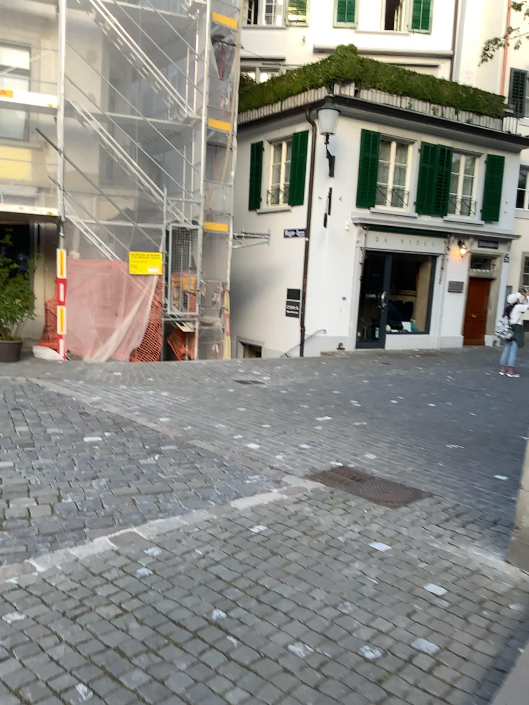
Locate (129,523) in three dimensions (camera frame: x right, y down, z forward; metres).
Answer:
(-0.86, 1.15, 3.79)

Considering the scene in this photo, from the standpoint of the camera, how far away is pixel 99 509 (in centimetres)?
397

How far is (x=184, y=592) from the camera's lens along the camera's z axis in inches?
117

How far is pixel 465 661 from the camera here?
247 centimetres

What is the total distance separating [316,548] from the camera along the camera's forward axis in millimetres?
3561

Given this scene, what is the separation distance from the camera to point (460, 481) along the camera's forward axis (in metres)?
4.78

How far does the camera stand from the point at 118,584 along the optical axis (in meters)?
3.01

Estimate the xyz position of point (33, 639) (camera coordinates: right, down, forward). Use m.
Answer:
(-0.97, 1.24, 2.48)

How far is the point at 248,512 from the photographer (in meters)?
4.09

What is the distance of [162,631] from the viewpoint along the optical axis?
2609 mm

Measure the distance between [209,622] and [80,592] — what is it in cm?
69

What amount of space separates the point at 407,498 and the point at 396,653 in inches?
78.6

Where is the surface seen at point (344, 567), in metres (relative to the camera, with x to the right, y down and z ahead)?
(0.46, 1.25, 3.32)

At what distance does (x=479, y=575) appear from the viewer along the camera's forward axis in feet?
10.8
